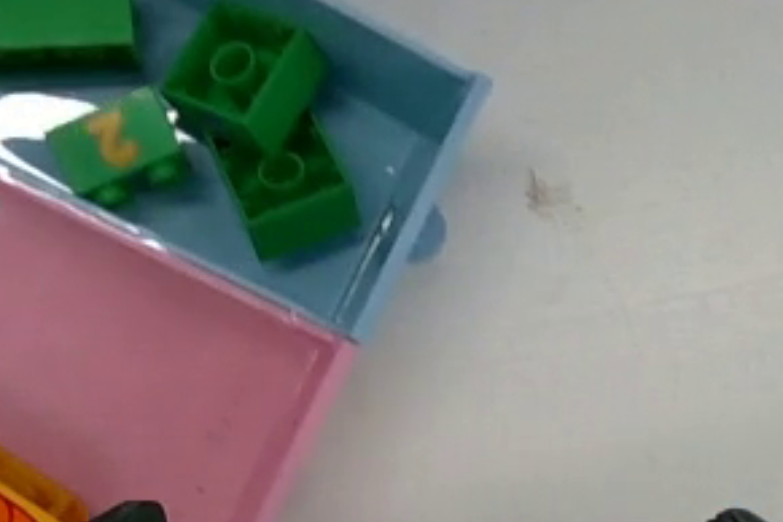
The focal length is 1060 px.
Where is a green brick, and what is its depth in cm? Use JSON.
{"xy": [294, 192], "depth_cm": 29.7}
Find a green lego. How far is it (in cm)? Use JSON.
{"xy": [246, 76], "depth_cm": 28.1}
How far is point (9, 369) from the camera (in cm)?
31.0
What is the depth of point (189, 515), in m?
0.323
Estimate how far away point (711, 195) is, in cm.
35.1
